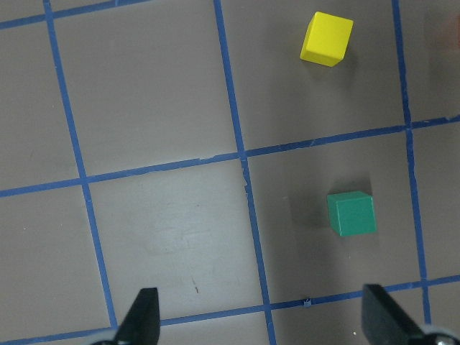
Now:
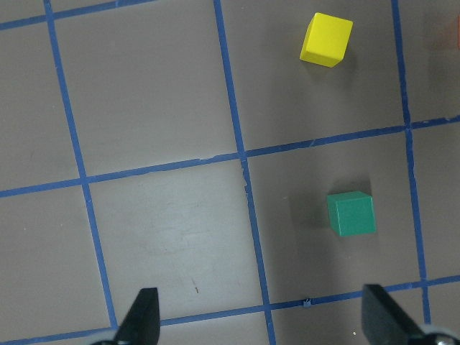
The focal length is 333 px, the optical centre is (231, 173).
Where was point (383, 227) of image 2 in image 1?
[383, 227]
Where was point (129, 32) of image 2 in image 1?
[129, 32]
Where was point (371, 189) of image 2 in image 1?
[372, 189]
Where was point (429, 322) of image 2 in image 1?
[429, 322]
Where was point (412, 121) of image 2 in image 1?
[412, 120]
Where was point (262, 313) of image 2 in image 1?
[262, 312]
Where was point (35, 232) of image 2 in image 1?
[35, 232]
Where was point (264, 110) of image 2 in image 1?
[264, 109]
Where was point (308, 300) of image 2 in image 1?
[308, 300]
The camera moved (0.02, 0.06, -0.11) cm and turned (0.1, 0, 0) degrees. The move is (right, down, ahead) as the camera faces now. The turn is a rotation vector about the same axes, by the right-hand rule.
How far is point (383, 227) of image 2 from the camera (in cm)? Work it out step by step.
Same point in image 1: (383, 227)
Lens distortion: small
Without the rotation = (383, 227) rotated by (-0.1, 0, 0) degrees = (383, 228)
Disparity in y = 228 - 227 = 1 px, too small to triangulate
Depth: about 49.4 cm
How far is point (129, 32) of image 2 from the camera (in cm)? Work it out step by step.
Same point in image 1: (129, 32)
Lens distortion: small
Without the rotation = (129, 32) rotated by (-0.1, 0, 0) degrees = (129, 33)
Disparity in y = 33 - 32 = 1 px, too small to triangulate
Depth: about 47.2 cm
